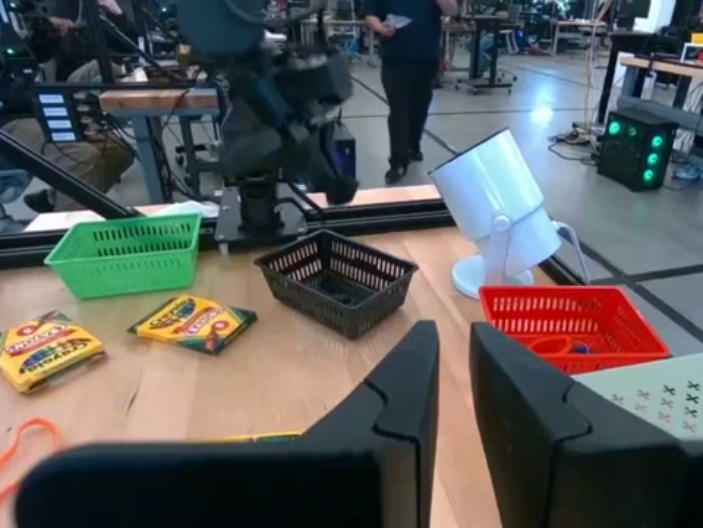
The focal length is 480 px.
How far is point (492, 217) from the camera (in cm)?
52.0
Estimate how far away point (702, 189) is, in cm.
347.7
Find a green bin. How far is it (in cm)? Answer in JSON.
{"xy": [154, 255], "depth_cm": 54.3}
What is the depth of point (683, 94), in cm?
342.8
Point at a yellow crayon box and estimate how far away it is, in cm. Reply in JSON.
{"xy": [37, 351], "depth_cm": 45.0}
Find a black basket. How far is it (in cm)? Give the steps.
Location: (336, 279)
Endpoints: (268, 255), (398, 307)
Apparent size = √((398 - 268)² + (307 - 255)²) = 140 px
Physical size ≈ 16.4 cm
Distance = focal length · physical size / apparent size = 480 · 16.4 / 140 = 56.2 cm
